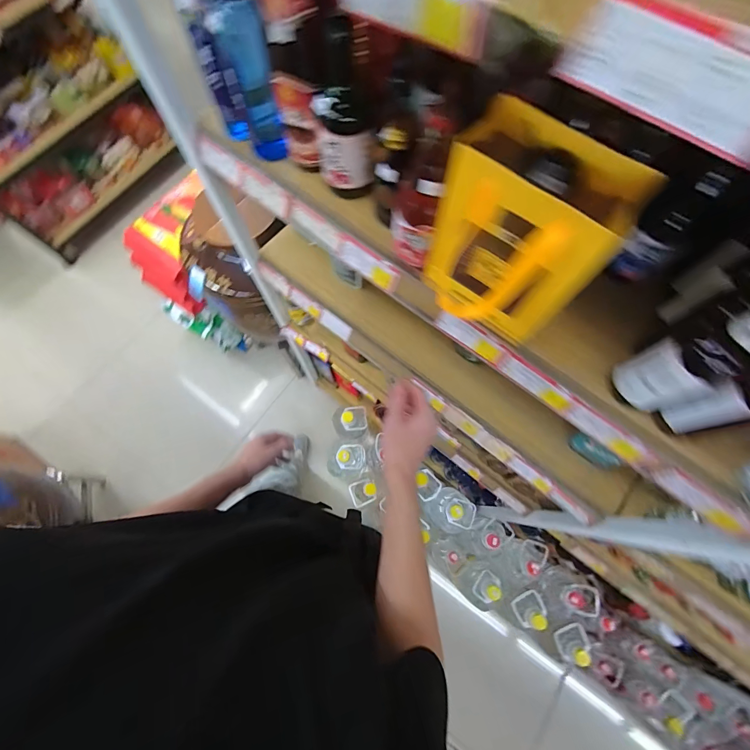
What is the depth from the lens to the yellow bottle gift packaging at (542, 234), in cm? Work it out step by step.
Edge pixels: (570, 127), (470, 321)
Actual size across the line of sight ≈ 20.8 cm
Apparent size = √((570 − 470)² + (321 − 127)²) = 218 px
Focal length ≈ 350 px
Distance from the camera = focal length × actual size / apparent size = 350 × 20.8 / 218 = 33.4 cm
